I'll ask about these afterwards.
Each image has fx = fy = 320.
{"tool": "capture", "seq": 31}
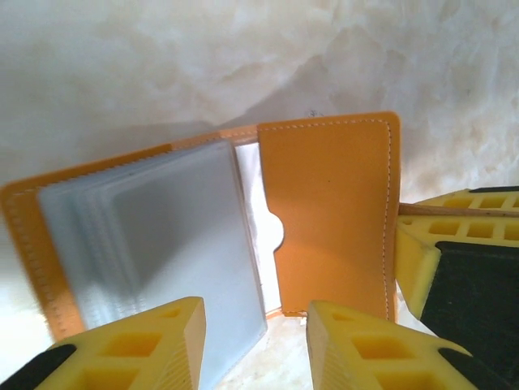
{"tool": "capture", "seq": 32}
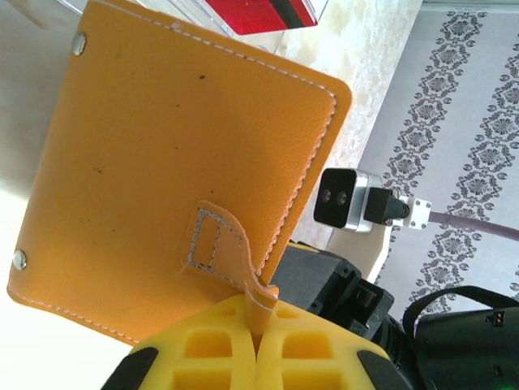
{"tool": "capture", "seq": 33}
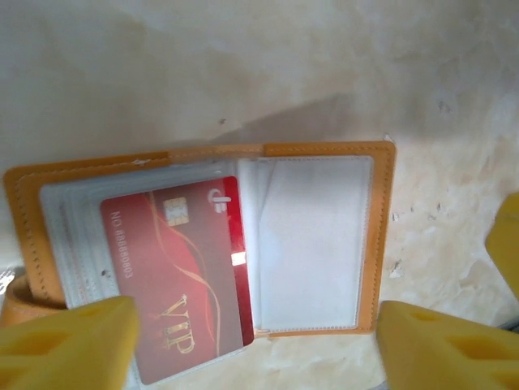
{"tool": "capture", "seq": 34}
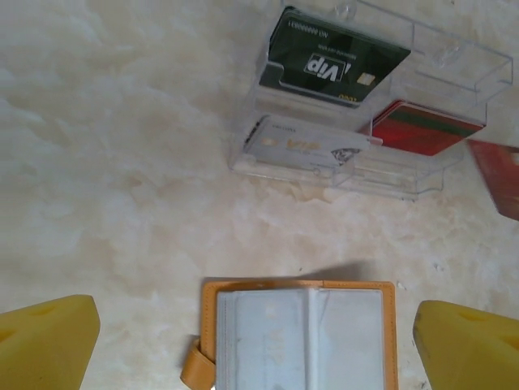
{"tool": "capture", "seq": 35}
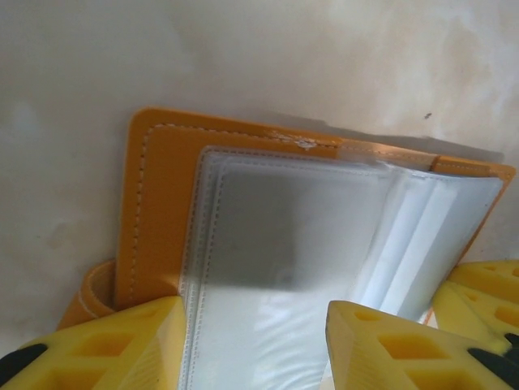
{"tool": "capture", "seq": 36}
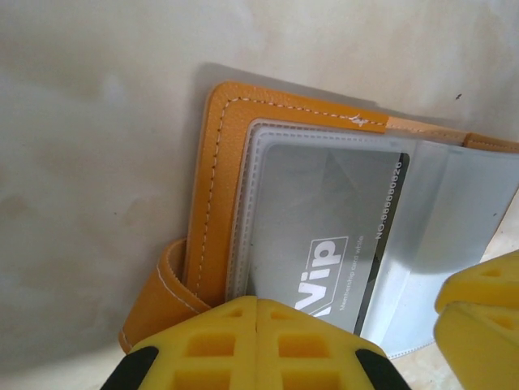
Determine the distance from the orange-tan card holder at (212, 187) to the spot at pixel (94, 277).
3.7cm
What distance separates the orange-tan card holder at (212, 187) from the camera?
8.0cm
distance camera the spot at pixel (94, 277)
7.9cm
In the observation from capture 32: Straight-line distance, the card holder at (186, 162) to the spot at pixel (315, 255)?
9.8cm
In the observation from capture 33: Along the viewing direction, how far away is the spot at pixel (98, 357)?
7.2cm
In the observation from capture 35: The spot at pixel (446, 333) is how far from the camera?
7.0cm
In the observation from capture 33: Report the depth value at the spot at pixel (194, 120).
13.7cm
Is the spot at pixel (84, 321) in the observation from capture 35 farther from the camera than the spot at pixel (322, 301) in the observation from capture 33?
no
